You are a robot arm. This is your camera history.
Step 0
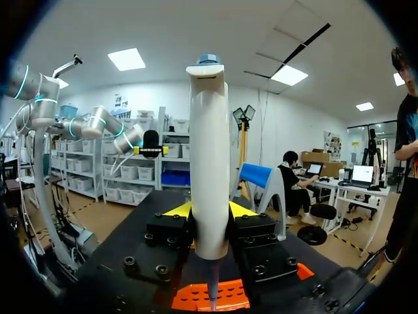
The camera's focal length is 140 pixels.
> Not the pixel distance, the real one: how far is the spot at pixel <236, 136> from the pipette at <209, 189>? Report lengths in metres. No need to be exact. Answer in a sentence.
A straight line from the spot at pixel <236, 136> to the pipette at <209, 189> would be 2.8 m long.
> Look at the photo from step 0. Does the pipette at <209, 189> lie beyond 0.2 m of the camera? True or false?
False.
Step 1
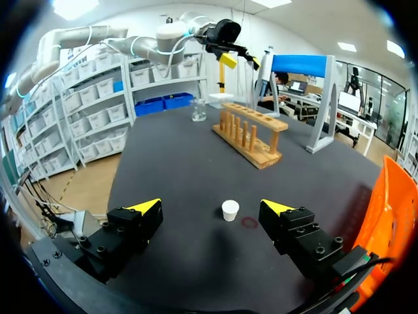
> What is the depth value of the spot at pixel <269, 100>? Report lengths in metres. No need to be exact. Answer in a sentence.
The depth at the spot at pixel <269, 100> is 1.5 m.
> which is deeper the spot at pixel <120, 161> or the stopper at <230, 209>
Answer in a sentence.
Ranking the spot at pixel <120, 161> and the stopper at <230, 209> by depth, the farther comes out as the spot at pixel <120, 161>.
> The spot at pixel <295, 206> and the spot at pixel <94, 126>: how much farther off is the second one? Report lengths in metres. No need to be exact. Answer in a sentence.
From the camera, the spot at pixel <94, 126> is more distant than the spot at pixel <295, 206> by 1.3 m.
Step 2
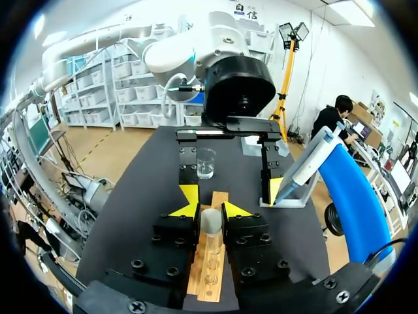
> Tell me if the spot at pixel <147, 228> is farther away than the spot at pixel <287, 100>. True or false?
False.
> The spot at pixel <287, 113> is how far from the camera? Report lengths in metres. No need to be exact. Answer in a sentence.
The photo places the spot at pixel <287, 113> at a depth of 2.2 m.
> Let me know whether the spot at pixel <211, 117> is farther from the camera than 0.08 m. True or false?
True.
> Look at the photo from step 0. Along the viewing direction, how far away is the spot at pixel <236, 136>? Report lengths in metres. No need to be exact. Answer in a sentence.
The spot at pixel <236, 136> is at a depth of 2.8 m.
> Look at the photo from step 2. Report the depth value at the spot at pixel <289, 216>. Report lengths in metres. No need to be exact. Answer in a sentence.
The spot at pixel <289, 216> is at a depth of 0.3 m.
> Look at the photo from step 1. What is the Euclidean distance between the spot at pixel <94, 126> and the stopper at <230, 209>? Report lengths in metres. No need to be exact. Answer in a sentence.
As the crow flies, the spot at pixel <94, 126> to the stopper at <230, 209> is 2.2 m.
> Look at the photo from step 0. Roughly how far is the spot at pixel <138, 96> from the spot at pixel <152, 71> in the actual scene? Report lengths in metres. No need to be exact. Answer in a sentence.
The real-world distance between the spot at pixel <138, 96> and the spot at pixel <152, 71> is approximately 0.6 m.
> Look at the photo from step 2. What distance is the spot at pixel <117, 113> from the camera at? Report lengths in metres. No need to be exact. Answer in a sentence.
By my estimate, the spot at pixel <117, 113> is 2.2 m from the camera.
